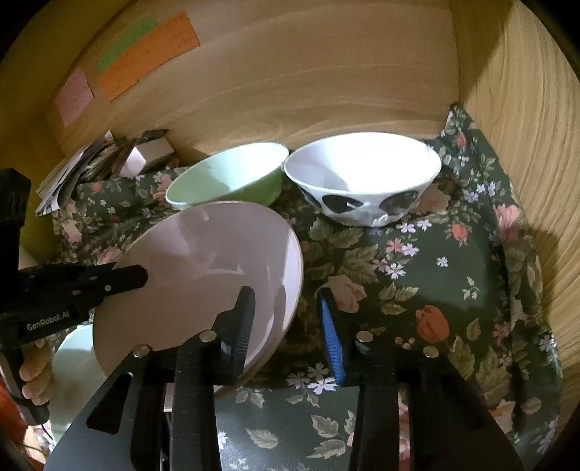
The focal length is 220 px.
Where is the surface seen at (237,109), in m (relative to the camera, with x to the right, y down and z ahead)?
(-0.063, -0.176, 0.261)

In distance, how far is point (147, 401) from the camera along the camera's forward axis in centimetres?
4.4

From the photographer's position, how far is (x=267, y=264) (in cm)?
15.1

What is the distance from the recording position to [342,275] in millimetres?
162

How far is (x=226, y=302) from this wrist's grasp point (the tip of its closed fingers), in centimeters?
5.7

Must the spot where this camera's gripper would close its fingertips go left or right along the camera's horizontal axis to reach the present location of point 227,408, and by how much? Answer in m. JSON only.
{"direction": "left", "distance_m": 0.037}

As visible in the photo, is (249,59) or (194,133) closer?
(249,59)

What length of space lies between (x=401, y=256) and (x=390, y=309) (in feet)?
0.148

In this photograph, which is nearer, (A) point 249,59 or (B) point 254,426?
(B) point 254,426

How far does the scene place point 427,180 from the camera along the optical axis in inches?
5.12

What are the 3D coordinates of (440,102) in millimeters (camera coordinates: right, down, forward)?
(200, -177, 192)

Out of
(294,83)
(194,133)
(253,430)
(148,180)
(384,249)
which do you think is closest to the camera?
(253,430)

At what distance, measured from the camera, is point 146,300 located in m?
0.156

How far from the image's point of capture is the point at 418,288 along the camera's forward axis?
136 mm

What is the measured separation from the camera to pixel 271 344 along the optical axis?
0.282 feet

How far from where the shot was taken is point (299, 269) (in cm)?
11.2

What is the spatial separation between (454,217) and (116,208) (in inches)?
16.61

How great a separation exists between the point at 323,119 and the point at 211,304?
0.251 meters

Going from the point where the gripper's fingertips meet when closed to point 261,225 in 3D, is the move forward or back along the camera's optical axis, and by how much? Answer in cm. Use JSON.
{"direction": "forward", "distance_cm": 2.9}

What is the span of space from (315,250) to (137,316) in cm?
15.6

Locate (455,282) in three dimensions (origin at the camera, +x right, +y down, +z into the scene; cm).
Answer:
(12.7, 3.1, 12.8)

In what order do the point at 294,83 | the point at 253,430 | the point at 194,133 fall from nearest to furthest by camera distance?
the point at 253,430 → the point at 294,83 → the point at 194,133

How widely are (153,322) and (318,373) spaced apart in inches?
5.13

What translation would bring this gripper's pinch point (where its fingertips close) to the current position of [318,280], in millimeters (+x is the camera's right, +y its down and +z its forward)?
(25, -6, 35)

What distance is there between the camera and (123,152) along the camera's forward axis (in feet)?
0.833

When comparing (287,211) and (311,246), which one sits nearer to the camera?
(311,246)

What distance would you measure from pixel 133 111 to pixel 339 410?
0.449 metres
